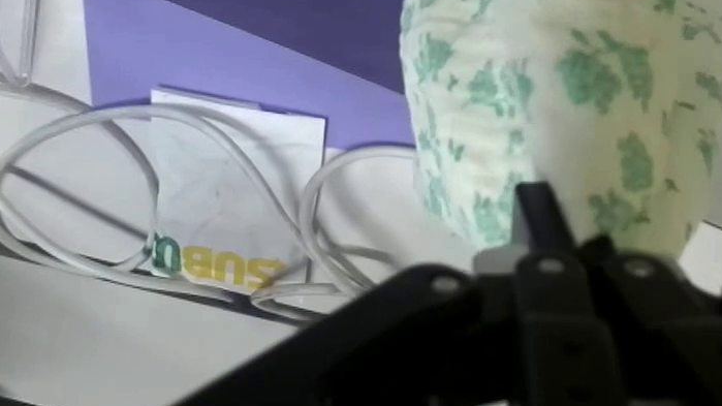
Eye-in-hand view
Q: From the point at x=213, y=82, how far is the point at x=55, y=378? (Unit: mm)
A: ~334 mm.
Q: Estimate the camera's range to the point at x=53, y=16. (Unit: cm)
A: ~53.4 cm.
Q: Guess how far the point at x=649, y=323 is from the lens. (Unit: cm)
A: ~10.9 cm.
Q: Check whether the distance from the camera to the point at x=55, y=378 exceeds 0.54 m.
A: Yes.
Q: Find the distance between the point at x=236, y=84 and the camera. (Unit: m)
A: ~0.531 m.
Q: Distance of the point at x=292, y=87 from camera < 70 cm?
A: Yes.
